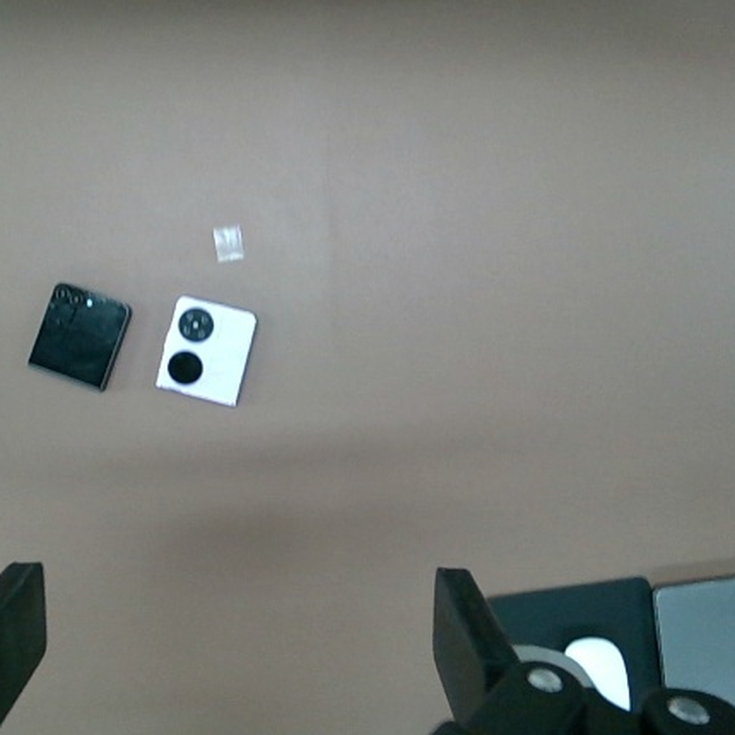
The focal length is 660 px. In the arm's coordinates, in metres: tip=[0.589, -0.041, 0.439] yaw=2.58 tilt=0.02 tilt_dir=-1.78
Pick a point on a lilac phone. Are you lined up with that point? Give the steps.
Lilac phone: pixel (207, 349)
Going straight down, the gripper lands at: (276, 364)
Gap right in the image ≈ -0.062 m
Gap up in the image ≈ 0.016 m
Image right, in the arm's axes = (cos(yaw), sin(yaw)) = (cos(2.58), sin(2.58)) = (-0.846, 0.533)
Image up, in the arm's axes = (-sin(yaw), cos(yaw)) = (-0.533, -0.846)
Move = gap right * image right + gap up * image up = -0.062 * (-0.846, 0.533) + 0.016 * (-0.533, -0.846) = (0.044, -0.047) m
Goal = tip + move = (0.589, -0.041) + (0.044, -0.047) = (0.633, -0.088) m
Length of the move = sqrt(0.044^2 + (-0.047)^2) = 0.064 m
Lined up (within 0.02 m)? 0.064 >= 0.02, so no
